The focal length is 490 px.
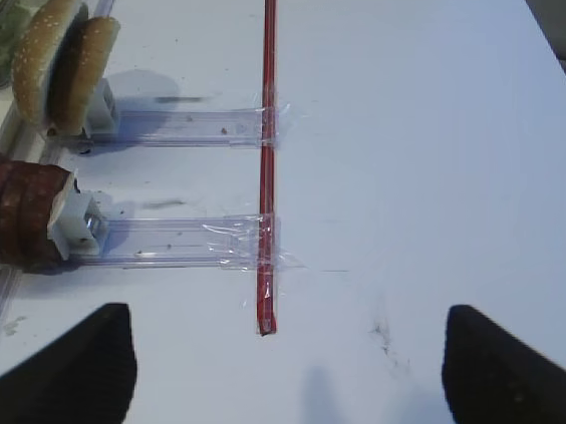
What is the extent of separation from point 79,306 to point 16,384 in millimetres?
246

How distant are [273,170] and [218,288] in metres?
0.106

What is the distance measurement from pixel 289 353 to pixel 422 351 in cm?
8.0

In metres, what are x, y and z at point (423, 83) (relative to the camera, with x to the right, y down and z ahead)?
(0.126, -0.115, 0.435)

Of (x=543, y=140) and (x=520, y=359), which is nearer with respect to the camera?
(x=520, y=359)

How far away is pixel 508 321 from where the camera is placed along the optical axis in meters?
0.306

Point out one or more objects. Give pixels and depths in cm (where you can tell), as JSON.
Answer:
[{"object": "red strip", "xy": [266, 161], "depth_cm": 38.2}, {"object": "clear plastic holders", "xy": [177, 242]}, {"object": "patties", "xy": [10, 212], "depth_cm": 28.4}]

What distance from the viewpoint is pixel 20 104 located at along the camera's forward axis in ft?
1.063

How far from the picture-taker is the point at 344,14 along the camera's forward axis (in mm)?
497

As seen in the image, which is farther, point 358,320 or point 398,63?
point 398,63

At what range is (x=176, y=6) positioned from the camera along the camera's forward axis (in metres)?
0.502

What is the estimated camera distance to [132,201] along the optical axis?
359mm

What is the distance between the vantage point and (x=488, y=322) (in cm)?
10.6

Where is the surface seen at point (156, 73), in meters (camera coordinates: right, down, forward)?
(-0.114, -0.124, 0.442)

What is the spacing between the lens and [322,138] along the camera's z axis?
0.397 meters

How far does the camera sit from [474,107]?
0.417m

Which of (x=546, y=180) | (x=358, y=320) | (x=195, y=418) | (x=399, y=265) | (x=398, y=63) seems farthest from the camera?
(x=398, y=63)

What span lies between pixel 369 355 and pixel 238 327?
8.1 centimetres
